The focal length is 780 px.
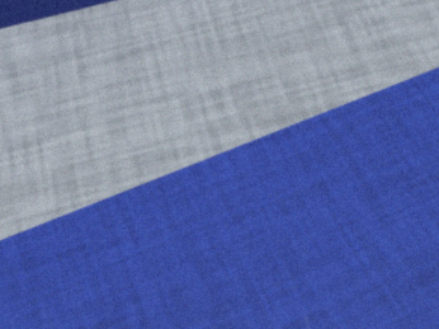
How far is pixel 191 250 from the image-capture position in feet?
1.011

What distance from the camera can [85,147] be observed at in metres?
0.347

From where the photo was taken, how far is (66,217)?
1.068ft

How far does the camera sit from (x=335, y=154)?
327 millimetres

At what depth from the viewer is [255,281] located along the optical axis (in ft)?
0.972

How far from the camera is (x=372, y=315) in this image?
28.1cm

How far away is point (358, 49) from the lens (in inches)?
14.21

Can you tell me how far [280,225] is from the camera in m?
0.310

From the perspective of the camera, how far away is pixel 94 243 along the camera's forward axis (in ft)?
1.038
